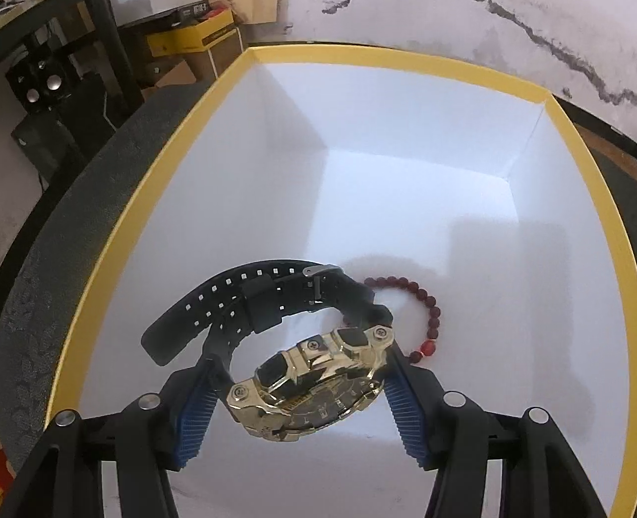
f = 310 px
Say the depth of point column 418, row 370. Measure in centimeters. Round it. Answer in JSON.
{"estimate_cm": 9}
From the camera's point of view, is point column 204, row 257 or point column 341, row 34 farther away? Answer in JSON.
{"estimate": "point column 341, row 34"}
Which is farther out, point column 127, row 334 or point column 447, row 314? Answer in JSON.
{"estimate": "point column 447, row 314"}
From where the camera is, is point column 265, row 414 the more distant one compared to point column 281, row 184? Answer in JSON.
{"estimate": false}
Say how far point column 265, row 414 is from point column 418, row 370. Measure in centimeters. Round it. Answer in JSON.
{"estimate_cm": 5}
